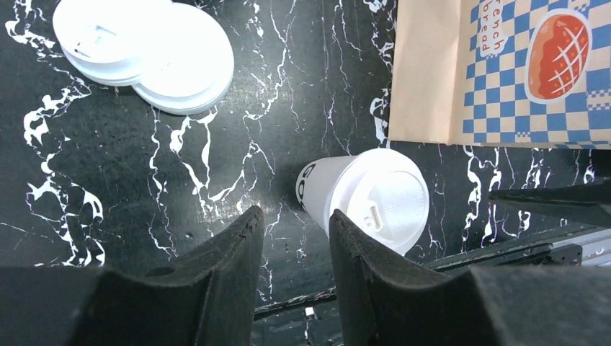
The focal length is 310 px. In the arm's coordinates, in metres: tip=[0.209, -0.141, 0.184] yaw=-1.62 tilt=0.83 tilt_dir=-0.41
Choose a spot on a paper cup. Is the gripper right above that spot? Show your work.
Paper cup: at (369, 184)
Where the gripper would land: (234, 175)
Offset right in the image ≈ 0.077 m
Offset up in the image ≈ 0.003 m
Image right, in the arm's axes = (cos(yaw), sin(yaw)) = (cos(-1.62), sin(-1.62)) = (-0.049, -0.999)
Image up, in the arm's axes = (-sin(yaw), cos(yaw)) = (0.999, -0.049)
Move = offset right × image right + offset up × image up = 0.077 × (-0.049, -0.999) + 0.003 × (0.999, -0.049) = (-0.001, -0.077) m
Target = tip + move = (0.209, -0.141) + (-0.001, -0.077) = (0.208, -0.218) m
Length of the move = √((-0.001)² + (-0.077)²) = 0.077 m
Lined up (within 0.02 m)? 0.077 ≥ 0.02, so no
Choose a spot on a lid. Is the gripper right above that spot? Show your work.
Lid: at (183, 89)
Where the gripper would land: (234, 175)
Offset right in the image ≈ -0.046 m
Offset up in the image ≈ 0.075 m
Image right, in the arm's axes = (cos(yaw), sin(yaw)) = (cos(-1.62), sin(-1.62)) = (-0.049, -0.999)
Image up, in the arm's axes = (-sin(yaw), cos(yaw)) = (0.999, -0.049)
Move = offset right × image right + offset up × image up = -0.046 × (-0.049, -0.999) + 0.075 × (0.999, -0.049) = (0.077, 0.042) m
Target = tip + move = (0.209, -0.141) + (0.077, 0.042) = (0.286, -0.099) m
Length of the move = √(0.077² + 0.042²) = 0.088 m
Lined up (within 0.02 m)? 0.088 ≥ 0.02, so no
